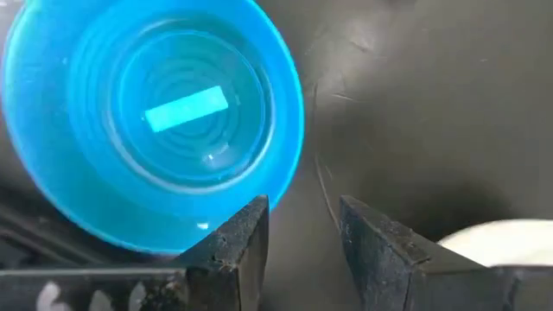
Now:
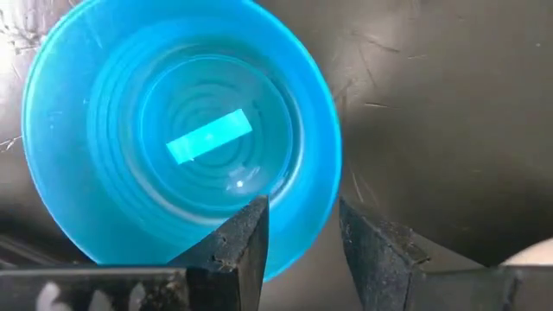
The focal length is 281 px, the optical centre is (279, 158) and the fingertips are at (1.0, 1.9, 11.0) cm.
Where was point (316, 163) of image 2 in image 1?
[282, 144]
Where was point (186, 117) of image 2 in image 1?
[166, 88]
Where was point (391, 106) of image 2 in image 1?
[358, 99]
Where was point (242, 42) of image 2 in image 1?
[225, 24]
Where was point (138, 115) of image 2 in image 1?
[118, 80]
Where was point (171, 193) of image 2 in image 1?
[146, 160]
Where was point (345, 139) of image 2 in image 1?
[309, 125]
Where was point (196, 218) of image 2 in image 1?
[170, 186]
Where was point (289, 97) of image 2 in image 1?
[265, 80]
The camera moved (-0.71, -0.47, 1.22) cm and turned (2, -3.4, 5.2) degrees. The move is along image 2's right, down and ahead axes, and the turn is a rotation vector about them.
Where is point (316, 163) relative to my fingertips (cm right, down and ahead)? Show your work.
In image 1: (282, 144)
Lens distortion: small
Without the rotation = (282, 144) rotated by (-2, 3.4, -5.2) degrees = (298, 153)
Parallax in x = 298 - 316 = -18 px
Pixels from centre = 298 - 279 = 19 px
Depth = (focal length * move right - pixels from centre * move ahead) / parallax = (281 * (-0.71) - 19 * 1.22) / (-18) = (-199.51 - 23.18) / (-18) = -222.69 / (-18) = 12.4 cm
Right of the camera = (x - centre x) * depth / focal length = (316 - 279) * 12.4 / 281 = 1.6 cm
Down from the camera = (y - centre y) * depth / focal length = (163 - 158) * 12.4 / 281 = 0.2 cm
From the fingertips = (right, down, depth) - fingertips = (1.6, 0.2, 12.4) - (1.0, 1.9, 11.0) = (0.6, -1.7, 1.4) cm
Between the fingers? no
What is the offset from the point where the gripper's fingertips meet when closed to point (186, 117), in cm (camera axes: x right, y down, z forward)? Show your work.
In image 1: (166, 88)
Lens distortion: small
Without the rotation = (166, 88) rotated by (-2, 3.4, -5.2) degrees = (180, 109)
Parallax in y = 109 - 117 = -8 px, too small to triangulate
Estimated depth: about 14.2 cm
Right of the camera = (x - centre x) * depth / focal length = (186 - 279) * 14.2 / 281 = -4.7 cm
Down from the camera = (y - centre y) * depth / focal length = (117 - 158) * 14.2 / 281 = -2.1 cm
From the fingertips = (right, down, depth) - fingertips = (-4.7, -2.1, 14.2) - (1.0, 1.9, 11.0) = (-5.7, -4.0, 3.2) cm
Between the fingers? no
